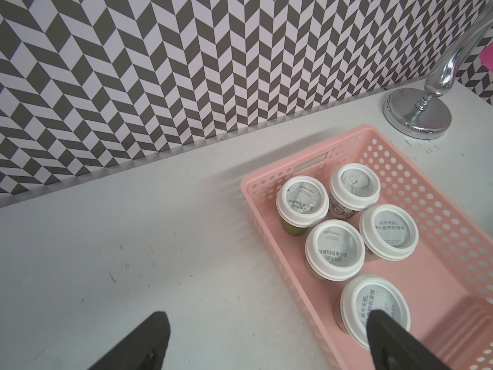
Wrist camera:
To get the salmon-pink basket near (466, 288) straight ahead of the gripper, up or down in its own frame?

Down

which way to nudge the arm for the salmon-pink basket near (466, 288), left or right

Right

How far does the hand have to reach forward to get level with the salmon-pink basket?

15.3 cm

